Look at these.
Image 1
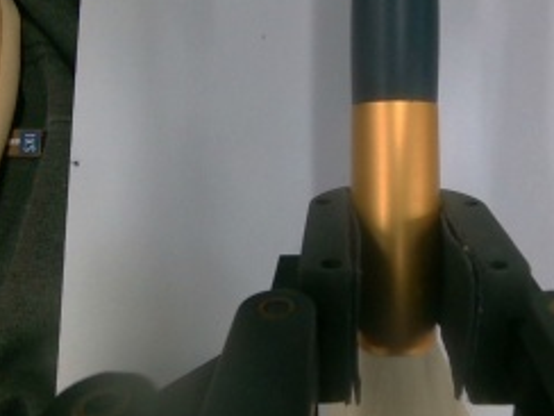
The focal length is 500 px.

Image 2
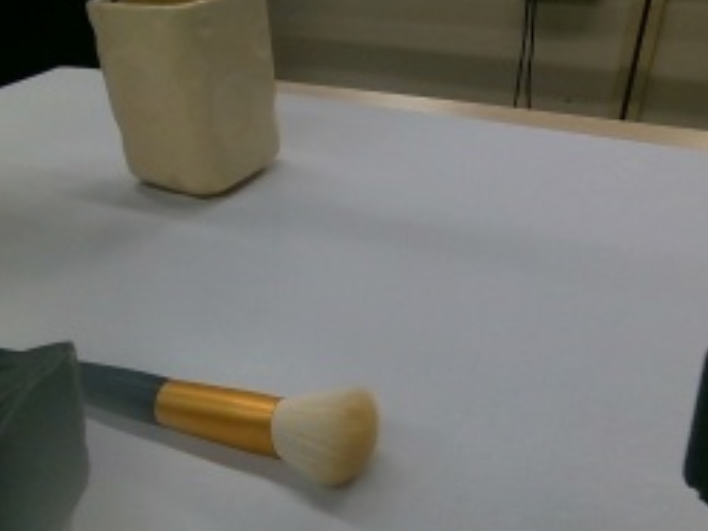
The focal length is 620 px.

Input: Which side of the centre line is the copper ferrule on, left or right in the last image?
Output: Left
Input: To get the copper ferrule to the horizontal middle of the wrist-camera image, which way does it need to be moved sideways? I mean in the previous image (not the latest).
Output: Left
